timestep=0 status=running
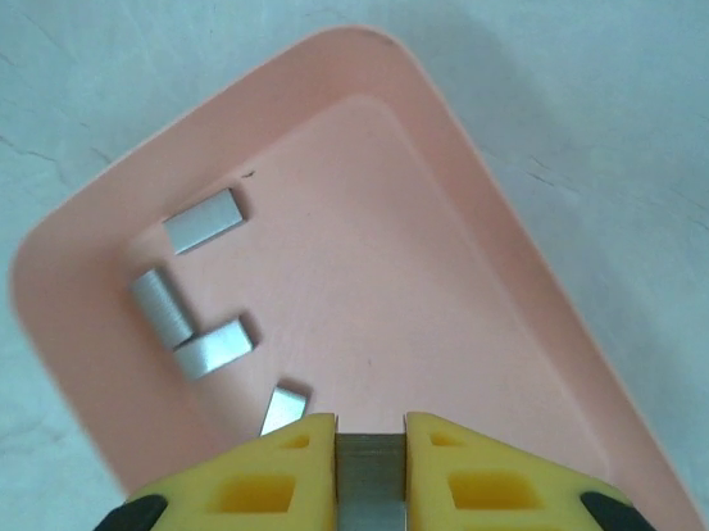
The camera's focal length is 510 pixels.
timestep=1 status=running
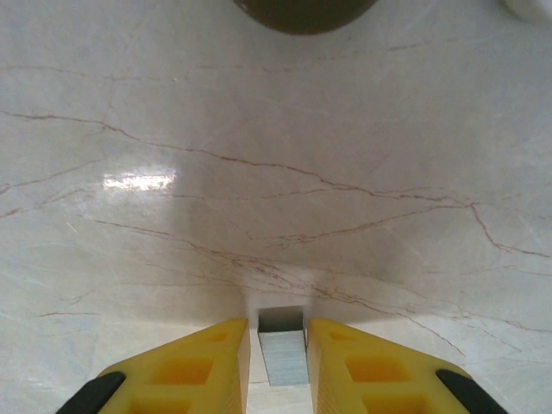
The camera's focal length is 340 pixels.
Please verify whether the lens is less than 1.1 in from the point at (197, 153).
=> No
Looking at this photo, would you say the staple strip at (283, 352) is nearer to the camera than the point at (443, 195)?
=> No
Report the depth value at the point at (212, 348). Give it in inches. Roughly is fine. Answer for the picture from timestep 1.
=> 3 in
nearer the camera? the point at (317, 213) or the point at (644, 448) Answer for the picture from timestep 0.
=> The point at (644, 448)
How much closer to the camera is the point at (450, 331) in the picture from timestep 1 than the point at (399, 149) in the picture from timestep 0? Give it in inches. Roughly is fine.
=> 3 in
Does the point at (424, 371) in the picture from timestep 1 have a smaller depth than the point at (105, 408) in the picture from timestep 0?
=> Yes
